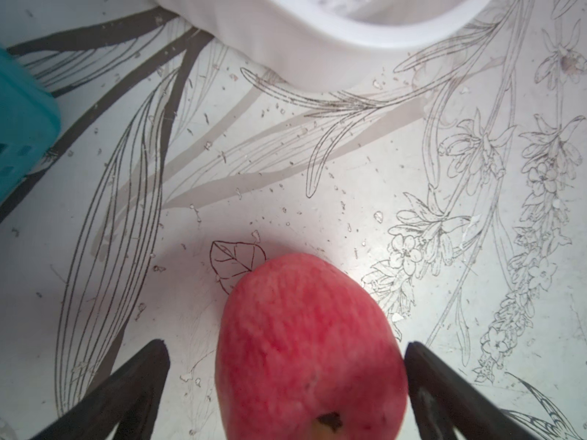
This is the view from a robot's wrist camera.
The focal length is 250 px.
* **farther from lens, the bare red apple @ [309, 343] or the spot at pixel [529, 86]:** the spot at pixel [529, 86]
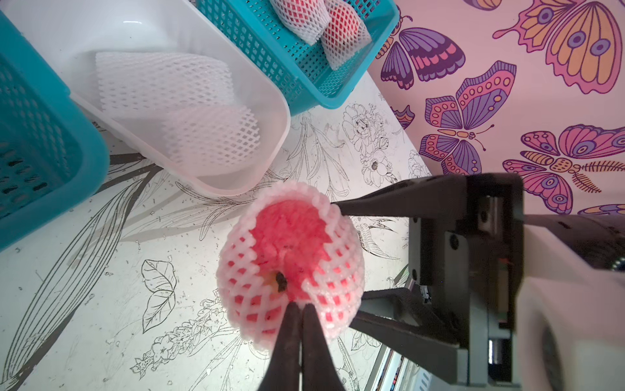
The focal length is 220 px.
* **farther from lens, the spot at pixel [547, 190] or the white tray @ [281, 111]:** the spot at pixel [547, 190]
